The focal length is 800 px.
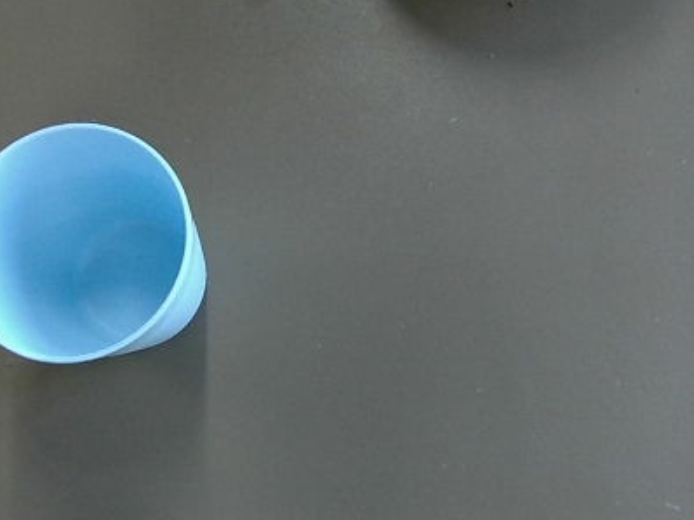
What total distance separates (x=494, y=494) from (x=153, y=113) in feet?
0.692

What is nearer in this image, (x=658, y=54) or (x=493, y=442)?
(x=493, y=442)

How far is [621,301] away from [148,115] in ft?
0.696

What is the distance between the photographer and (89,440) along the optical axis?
1.045 ft

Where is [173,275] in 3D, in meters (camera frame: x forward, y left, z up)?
(0.328, 0.072, -0.006)

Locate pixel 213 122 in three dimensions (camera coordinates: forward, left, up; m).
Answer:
(0.344, 0.058, 0.059)

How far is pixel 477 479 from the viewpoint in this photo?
31.5 centimetres

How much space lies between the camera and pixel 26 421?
1.050 feet

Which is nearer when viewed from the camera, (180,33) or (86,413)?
(86,413)

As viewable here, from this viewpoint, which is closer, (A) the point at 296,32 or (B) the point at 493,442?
(B) the point at 493,442

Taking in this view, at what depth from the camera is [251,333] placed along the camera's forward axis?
0.326 m

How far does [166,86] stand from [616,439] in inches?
9.29

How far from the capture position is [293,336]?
0.326m

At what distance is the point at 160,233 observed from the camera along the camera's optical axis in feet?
1.079

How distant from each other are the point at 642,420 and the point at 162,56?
0.250 m

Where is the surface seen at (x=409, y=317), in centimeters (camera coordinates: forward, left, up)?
(32.7, -2.5, -2.3)

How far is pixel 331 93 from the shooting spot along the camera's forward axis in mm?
346

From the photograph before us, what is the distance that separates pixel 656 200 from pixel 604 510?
4.94 inches

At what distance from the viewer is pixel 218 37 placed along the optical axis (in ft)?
1.153

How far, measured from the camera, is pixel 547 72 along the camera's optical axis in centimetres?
34.7

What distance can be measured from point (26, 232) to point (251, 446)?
0.119 metres
